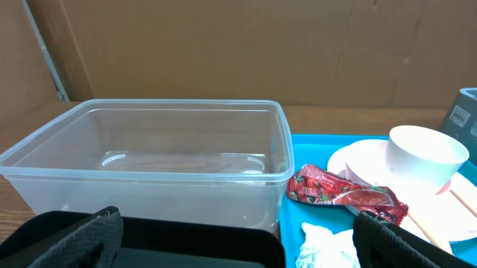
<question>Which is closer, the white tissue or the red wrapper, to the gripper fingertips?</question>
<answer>the white tissue</answer>
